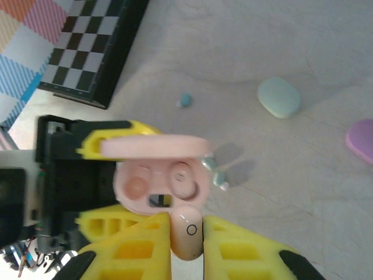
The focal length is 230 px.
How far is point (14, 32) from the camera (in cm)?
52.5
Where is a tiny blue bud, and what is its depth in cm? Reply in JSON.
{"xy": [185, 101], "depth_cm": 37.4}
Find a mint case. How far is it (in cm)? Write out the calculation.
Pixel: (280, 98)
Opposite edges: (263, 81), (295, 113)
Span in the image = √((295 − 263)² + (113 − 81)²) = 45 px
True span ≈ 6.0 cm
Depth = focal length × true span / span in the image = 230 × 6.0 / 45 = 30.7 cm
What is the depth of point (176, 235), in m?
0.09
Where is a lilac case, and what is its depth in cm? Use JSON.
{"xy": [361, 142], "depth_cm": 25.2}
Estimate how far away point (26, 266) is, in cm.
43.7
